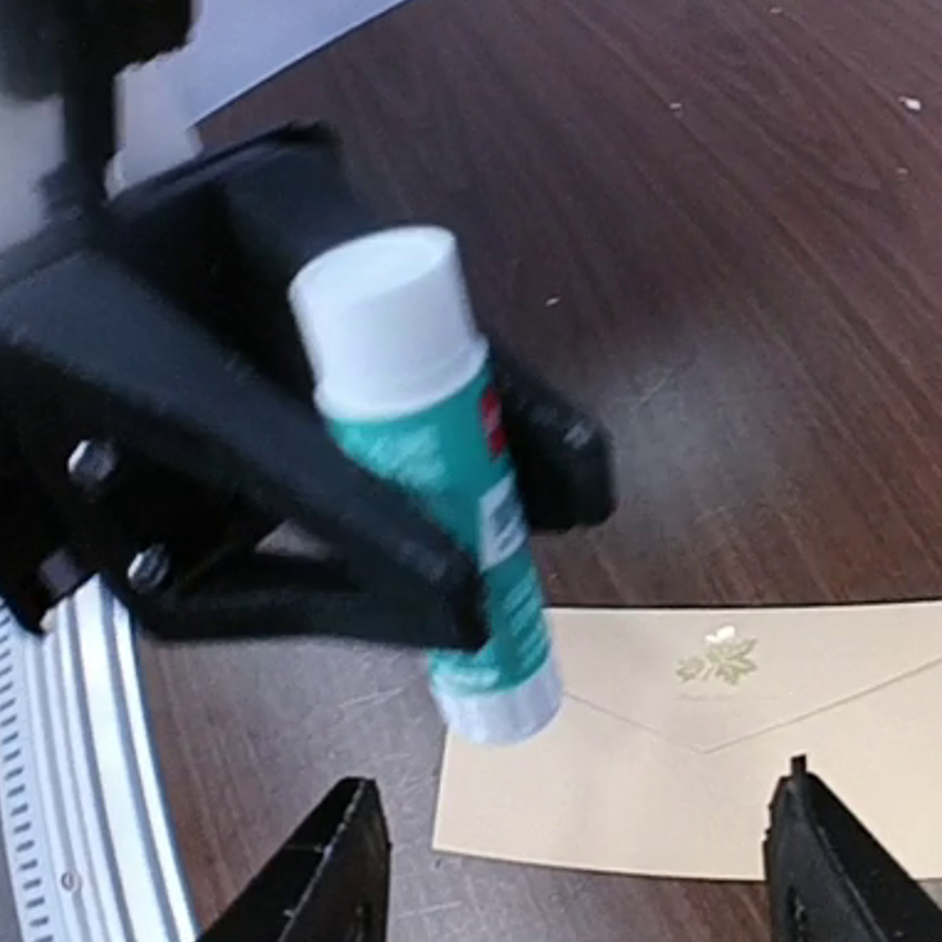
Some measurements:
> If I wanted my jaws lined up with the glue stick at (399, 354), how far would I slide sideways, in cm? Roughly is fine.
2 cm to the left
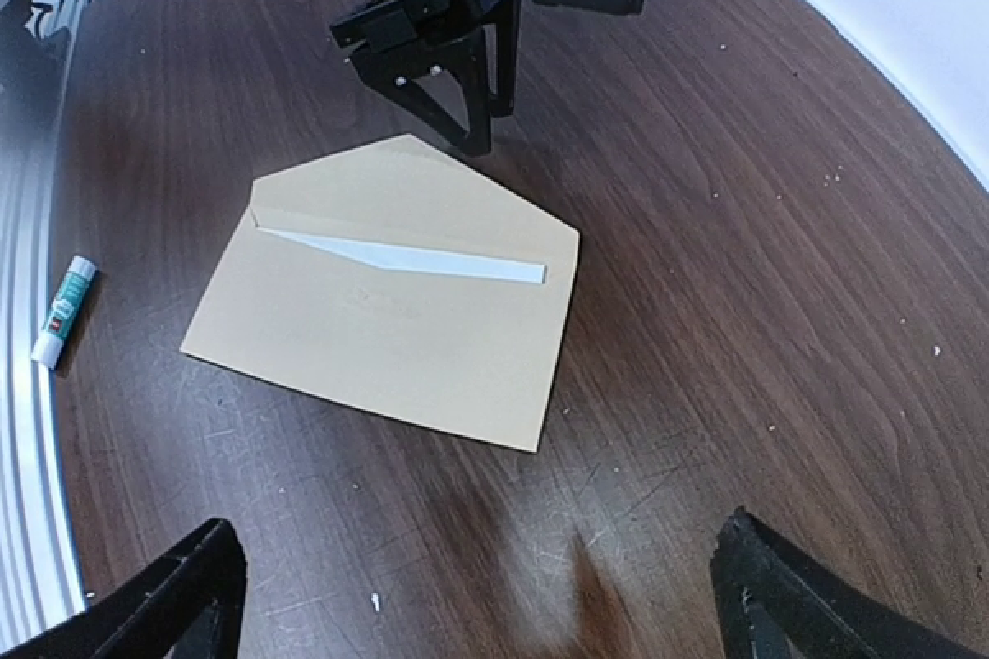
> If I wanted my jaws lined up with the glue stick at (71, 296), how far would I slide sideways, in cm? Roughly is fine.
28 cm to the left
